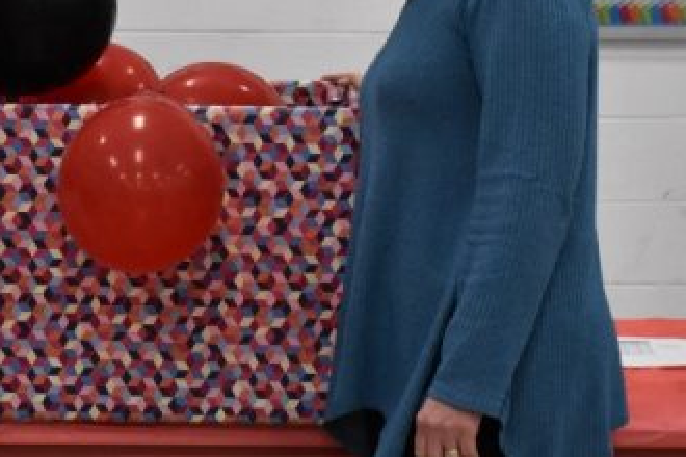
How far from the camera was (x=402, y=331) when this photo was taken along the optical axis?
190 cm

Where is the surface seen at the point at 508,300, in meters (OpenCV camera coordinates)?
(0.16, 0.07, 1.77)

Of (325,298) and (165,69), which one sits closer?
(325,298)

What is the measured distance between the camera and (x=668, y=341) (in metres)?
2.57

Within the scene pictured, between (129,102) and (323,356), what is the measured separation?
1.28 ft

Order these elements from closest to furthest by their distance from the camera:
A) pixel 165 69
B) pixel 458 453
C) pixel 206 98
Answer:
pixel 458 453
pixel 206 98
pixel 165 69

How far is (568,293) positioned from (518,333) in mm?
86

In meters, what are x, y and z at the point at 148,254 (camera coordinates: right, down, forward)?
(-0.22, 0.03, 1.99)

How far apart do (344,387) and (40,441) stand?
0.38 m

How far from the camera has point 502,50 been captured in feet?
5.78

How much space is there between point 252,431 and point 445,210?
455 mm

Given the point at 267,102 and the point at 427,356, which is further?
the point at 267,102

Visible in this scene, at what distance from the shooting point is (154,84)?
7.77 ft

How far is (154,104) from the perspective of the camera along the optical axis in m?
1.98

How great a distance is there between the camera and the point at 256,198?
6.82ft

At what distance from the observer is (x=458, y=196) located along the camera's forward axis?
1.85m

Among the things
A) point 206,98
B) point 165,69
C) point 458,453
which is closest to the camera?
point 458,453

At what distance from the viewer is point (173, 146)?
1951mm

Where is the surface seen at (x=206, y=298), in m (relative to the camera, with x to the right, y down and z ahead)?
(-0.16, 0.08, 2.09)

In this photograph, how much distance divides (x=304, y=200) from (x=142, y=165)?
24 centimetres

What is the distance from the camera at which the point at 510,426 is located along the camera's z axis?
1.83 m

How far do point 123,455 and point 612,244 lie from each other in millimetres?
2286
